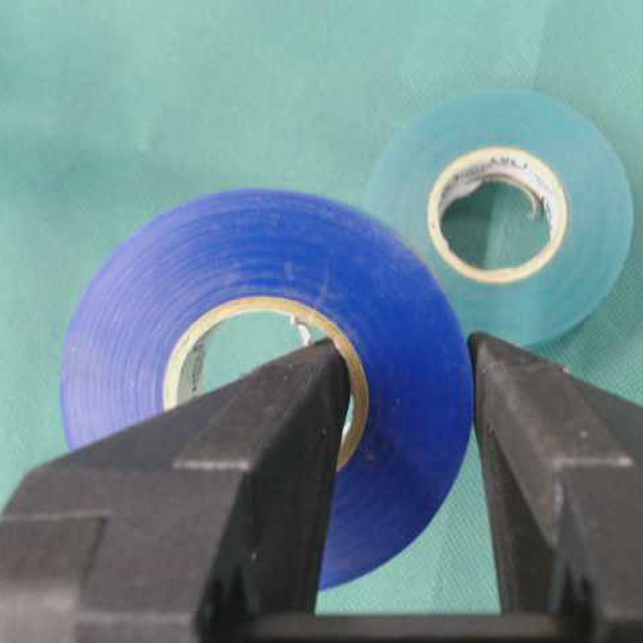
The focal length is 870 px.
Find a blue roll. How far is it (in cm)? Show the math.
Location: (517, 137)
Edges: (432, 108), (593, 307)
Apparent size = sqrt((593 - 432)^2 + (307 - 108)^2) = 256 px
Actual size ≈ 6.9 cm
Distance from the camera = focal length * actual size / apparent size = 870 * 6.9 / 256 = 23.4 cm
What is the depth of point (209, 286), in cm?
14.4
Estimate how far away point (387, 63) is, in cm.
25.8
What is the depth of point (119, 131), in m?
0.260
